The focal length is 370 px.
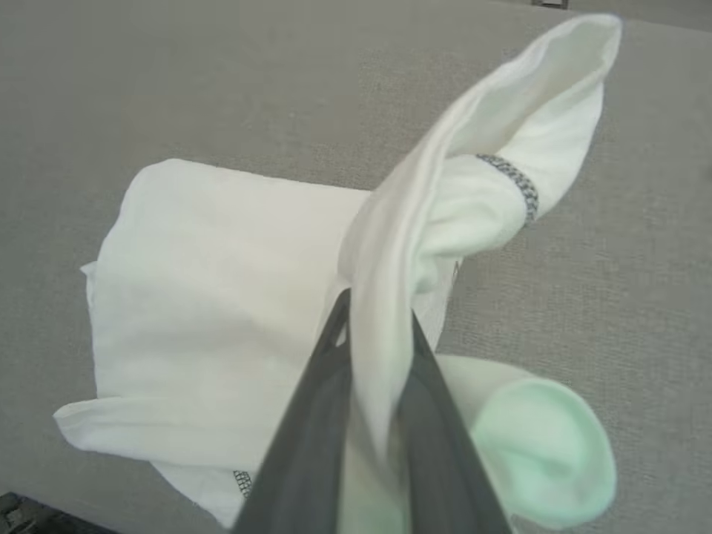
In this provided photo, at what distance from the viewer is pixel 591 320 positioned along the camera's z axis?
0.724 feet

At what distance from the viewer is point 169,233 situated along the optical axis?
246 millimetres

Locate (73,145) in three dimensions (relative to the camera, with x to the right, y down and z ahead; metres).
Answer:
(-0.234, -0.100, 0.297)

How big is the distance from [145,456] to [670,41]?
20.33 inches

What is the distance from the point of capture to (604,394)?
8.22 inches

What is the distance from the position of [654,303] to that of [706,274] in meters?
0.042

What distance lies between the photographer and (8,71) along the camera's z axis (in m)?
0.346

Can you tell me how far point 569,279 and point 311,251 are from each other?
6.51 inches

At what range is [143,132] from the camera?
0.295 metres

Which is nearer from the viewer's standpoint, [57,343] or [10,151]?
[57,343]

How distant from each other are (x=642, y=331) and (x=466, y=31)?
0.277m

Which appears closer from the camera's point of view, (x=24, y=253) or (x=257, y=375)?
(x=257, y=375)

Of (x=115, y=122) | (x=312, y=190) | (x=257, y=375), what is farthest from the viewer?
(x=115, y=122)

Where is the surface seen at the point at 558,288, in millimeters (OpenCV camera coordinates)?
(127, 14, 228)

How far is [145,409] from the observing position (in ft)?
0.718

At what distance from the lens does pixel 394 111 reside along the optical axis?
284mm

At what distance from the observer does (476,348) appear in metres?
0.221

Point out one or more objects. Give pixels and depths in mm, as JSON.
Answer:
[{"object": "fabric", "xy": [210, 297], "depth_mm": 228}]
